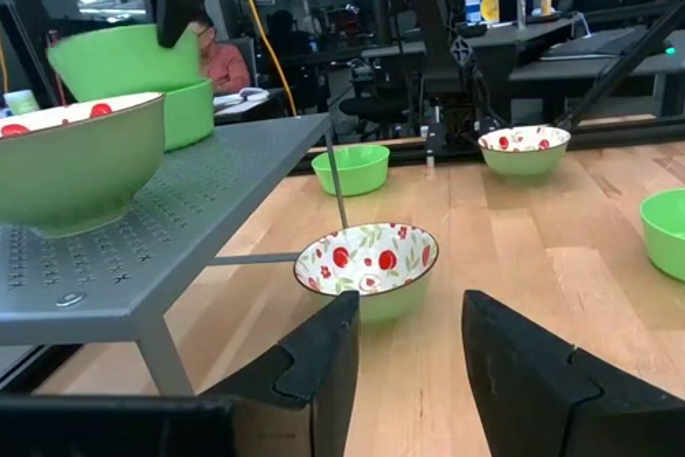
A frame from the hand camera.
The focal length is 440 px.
- Would the fingers be to the left of the patterned bowl at <373, 257> in this picture? Reply YES or NO.
- NO.
- Would the gripper fingertips overshoot the patterned bowl at <373, 257> given a forward move of 20 centimeters? Reply YES or NO.
- NO.
